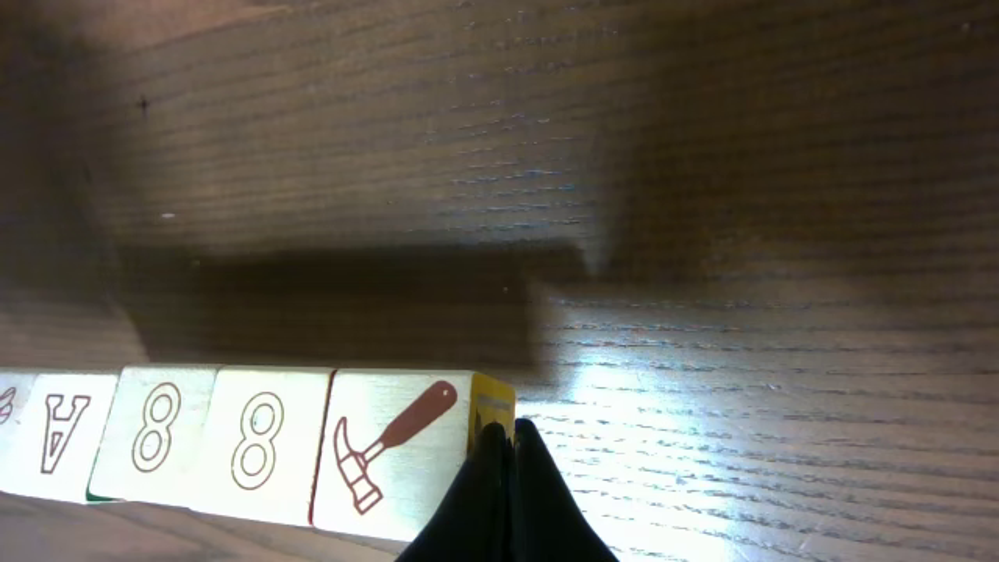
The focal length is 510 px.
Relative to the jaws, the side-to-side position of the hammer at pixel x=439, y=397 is 1.0 centimetres to the left.
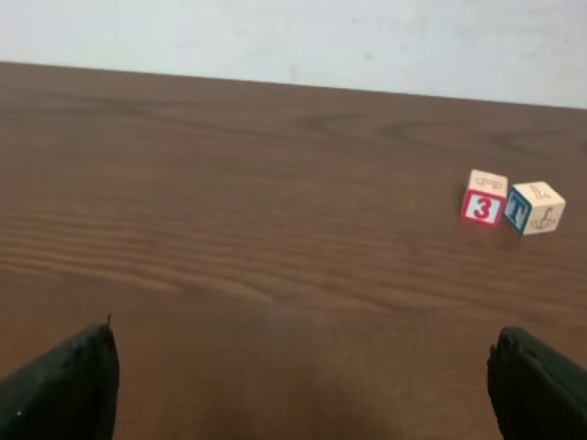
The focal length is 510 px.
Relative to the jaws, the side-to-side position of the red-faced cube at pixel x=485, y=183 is 14.1 centimetres to the right.
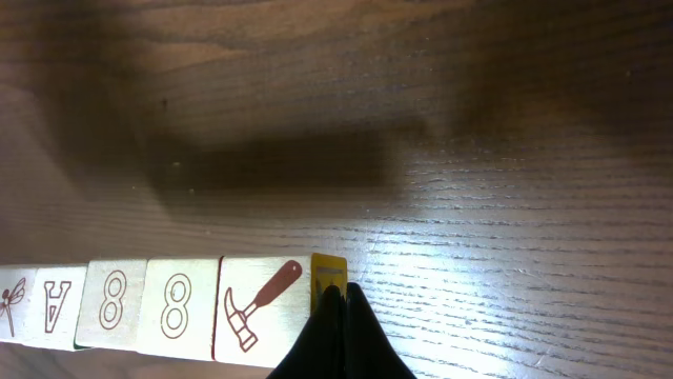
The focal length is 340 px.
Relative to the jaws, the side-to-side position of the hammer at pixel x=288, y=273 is 1.4 centimetres to the left.
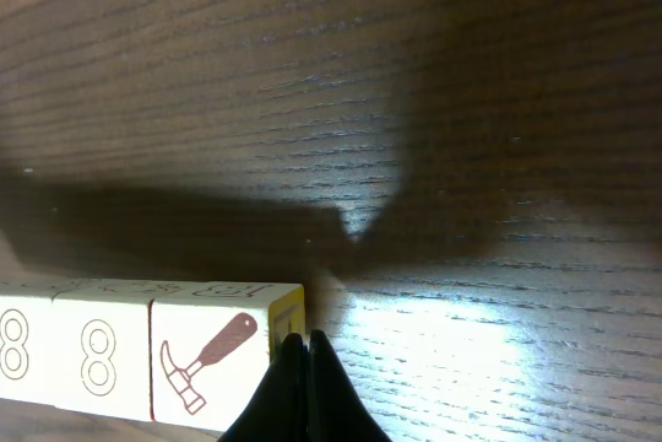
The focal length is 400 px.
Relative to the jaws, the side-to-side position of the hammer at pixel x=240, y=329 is 1.2 centimetres to the left.
